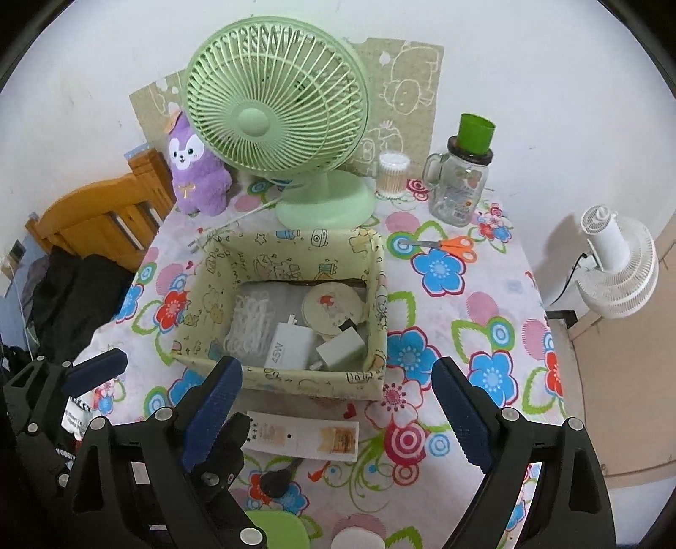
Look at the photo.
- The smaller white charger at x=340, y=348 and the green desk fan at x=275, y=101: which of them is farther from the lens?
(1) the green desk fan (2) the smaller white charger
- (2)
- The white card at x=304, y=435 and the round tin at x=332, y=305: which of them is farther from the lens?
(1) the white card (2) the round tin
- (2)
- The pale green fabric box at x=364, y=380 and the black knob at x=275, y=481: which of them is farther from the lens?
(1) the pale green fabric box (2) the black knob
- (2)
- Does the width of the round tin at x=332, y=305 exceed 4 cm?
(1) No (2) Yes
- (2)
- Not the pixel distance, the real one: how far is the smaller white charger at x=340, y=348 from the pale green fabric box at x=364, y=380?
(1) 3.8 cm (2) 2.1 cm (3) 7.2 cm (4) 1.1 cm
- (3)
